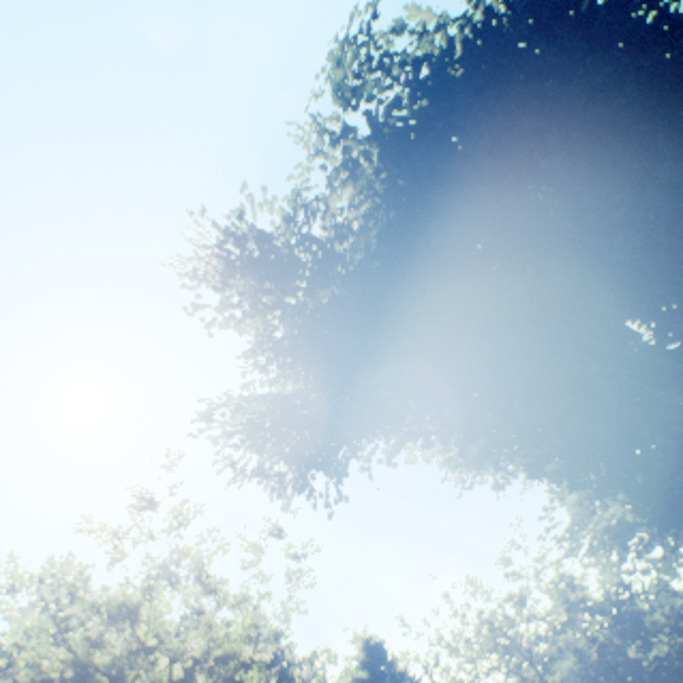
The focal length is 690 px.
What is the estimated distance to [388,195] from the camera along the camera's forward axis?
2317cm

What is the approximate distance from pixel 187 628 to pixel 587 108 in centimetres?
5394

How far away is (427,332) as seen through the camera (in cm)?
2278

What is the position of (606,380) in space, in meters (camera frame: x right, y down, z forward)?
(10.34, 1.63, 26.79)

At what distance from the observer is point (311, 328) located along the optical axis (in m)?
21.9

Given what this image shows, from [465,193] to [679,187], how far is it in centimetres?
680

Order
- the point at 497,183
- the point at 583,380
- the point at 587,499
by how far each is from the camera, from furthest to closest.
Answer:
1. the point at 587,499
2. the point at 583,380
3. the point at 497,183

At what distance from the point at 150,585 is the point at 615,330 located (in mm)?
21952

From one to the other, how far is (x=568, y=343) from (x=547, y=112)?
6606 mm

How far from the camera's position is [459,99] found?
20155 millimetres

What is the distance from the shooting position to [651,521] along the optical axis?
26.7 metres

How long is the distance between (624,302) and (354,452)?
12465mm

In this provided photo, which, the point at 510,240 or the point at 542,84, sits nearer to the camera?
the point at 542,84

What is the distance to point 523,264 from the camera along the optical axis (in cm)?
2162

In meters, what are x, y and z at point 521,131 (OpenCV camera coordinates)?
(5.02, -5.74, 20.02)

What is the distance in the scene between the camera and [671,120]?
18.5m

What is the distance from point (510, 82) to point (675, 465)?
17.4m

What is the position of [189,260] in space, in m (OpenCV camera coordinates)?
(-6.16, -3.14, 28.23)

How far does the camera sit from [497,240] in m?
21.3

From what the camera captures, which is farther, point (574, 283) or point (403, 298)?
point (403, 298)

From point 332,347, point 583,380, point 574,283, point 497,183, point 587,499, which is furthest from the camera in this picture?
point 587,499

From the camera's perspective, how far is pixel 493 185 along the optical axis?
67.2 ft

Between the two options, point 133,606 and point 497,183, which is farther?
point 133,606
